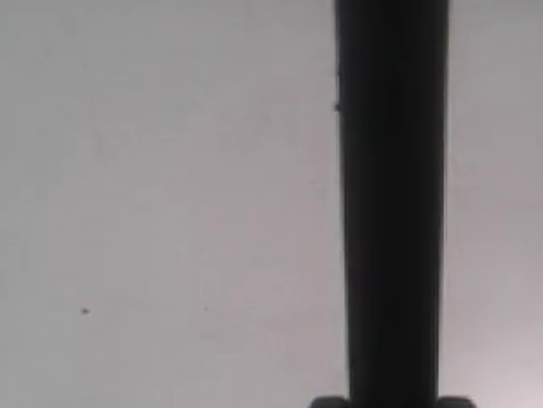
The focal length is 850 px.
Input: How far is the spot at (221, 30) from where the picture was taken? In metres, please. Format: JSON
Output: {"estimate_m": 0.184}
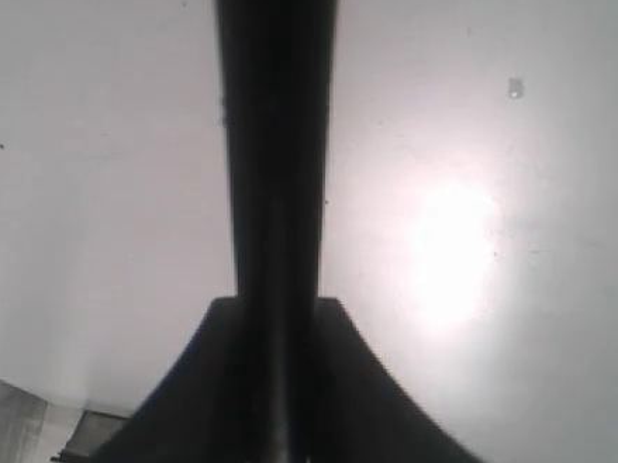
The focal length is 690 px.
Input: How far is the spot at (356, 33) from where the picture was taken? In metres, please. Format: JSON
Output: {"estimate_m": 0.144}
